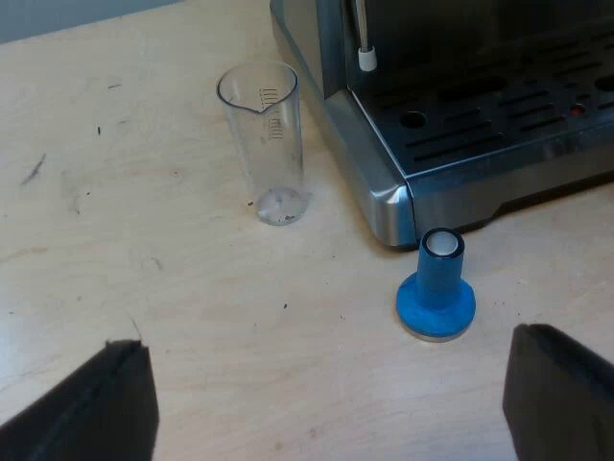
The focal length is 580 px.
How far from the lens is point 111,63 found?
616 millimetres

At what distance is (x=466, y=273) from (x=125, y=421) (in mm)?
331

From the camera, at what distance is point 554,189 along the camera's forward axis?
1.393 feet

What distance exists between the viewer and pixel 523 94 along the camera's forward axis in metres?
0.43

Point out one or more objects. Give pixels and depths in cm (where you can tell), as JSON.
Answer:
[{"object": "blue tamper", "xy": [436, 294], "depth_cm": 35.0}, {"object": "measuring glass", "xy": [269, 145]}, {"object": "wooden table", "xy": [143, 240], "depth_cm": 45.0}]

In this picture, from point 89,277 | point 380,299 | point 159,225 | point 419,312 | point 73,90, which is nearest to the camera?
point 419,312

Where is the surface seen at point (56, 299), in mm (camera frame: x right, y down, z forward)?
(-186, 39, 420)

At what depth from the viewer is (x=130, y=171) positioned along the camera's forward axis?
0.50m

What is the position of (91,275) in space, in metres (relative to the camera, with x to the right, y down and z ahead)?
(-0.165, 0.022, 0.432)

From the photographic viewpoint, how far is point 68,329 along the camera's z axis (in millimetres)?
403

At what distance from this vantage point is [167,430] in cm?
34.9

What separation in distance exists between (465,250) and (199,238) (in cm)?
19.9

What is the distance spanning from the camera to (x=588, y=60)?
45.5 cm

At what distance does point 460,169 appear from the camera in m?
0.39

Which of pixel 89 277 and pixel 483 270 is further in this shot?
pixel 89 277

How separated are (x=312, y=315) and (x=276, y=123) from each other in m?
0.13

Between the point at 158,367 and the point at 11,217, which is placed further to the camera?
the point at 11,217

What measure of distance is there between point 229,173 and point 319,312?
16.3cm
